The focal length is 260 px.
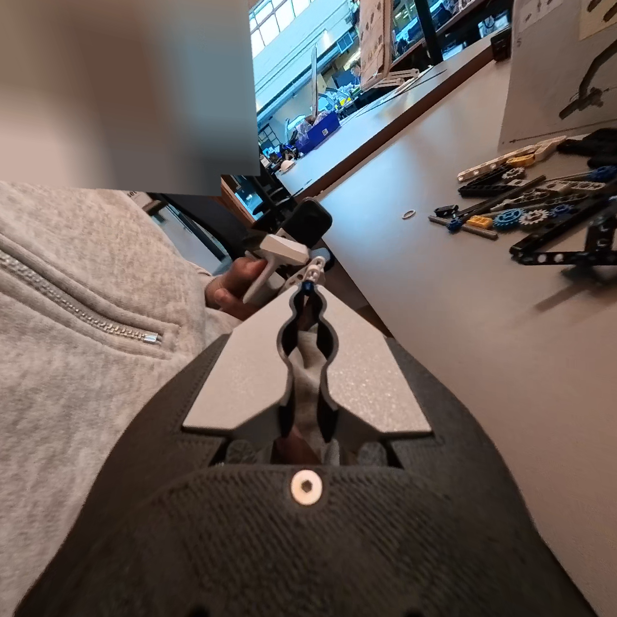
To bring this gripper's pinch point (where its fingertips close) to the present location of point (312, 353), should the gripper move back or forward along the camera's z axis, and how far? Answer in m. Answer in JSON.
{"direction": "forward", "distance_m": 0.058}

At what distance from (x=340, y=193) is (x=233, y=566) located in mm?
661

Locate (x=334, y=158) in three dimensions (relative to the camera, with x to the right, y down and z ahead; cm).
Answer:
(8.3, -48.3, 83.6)

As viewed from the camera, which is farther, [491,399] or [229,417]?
[491,399]

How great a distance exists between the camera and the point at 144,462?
2.26 inches

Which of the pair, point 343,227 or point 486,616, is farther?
point 343,227

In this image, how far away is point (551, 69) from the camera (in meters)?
0.241

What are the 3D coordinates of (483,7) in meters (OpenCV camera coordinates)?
(1.256, -2.164, 1.862)

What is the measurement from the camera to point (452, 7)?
2754 mm

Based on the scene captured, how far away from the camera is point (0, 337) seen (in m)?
0.101

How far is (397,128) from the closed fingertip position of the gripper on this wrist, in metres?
0.770

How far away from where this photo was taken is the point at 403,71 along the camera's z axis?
3.461 ft

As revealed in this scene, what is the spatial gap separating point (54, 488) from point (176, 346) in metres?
0.083

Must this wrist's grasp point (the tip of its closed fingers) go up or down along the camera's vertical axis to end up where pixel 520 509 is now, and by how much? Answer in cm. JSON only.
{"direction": "down", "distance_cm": 5.4}

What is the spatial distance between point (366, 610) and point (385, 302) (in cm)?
21.6

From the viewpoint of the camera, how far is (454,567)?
0.041 m

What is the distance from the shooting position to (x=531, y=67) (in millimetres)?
258

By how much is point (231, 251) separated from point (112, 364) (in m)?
1.025

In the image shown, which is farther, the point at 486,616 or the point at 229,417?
the point at 229,417

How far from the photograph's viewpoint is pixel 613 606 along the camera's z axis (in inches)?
3.05

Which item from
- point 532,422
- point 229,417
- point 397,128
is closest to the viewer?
point 229,417

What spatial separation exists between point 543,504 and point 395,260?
21.9 centimetres

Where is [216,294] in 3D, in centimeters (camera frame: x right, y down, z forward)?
(-8.8, -1.3, 24.6)

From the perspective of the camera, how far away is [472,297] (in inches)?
7.33

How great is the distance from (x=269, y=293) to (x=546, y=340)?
0.203 m

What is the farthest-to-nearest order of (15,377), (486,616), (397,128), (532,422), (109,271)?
(397,128) → (109,271) → (532,422) → (15,377) → (486,616)

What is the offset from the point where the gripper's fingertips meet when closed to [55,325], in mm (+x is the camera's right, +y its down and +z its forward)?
(-116, 22, -34)
